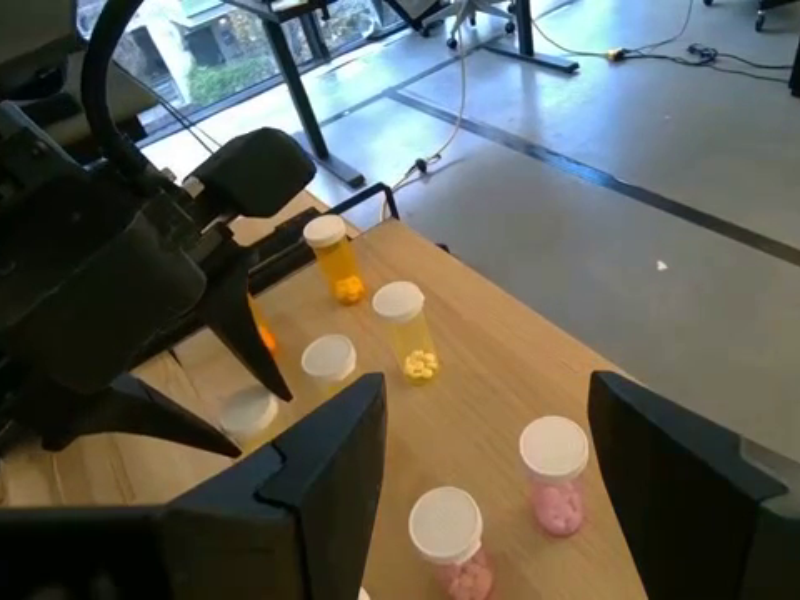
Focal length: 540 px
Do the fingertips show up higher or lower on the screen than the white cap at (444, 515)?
higher

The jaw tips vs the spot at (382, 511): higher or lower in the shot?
higher

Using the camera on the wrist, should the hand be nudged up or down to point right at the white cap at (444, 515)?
down

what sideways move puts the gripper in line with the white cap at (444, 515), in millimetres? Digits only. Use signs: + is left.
11

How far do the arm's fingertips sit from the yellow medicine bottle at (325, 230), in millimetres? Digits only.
261

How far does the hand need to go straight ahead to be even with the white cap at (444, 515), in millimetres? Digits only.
60

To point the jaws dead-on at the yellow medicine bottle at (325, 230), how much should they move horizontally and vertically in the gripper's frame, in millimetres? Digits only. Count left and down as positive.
(88, 24)

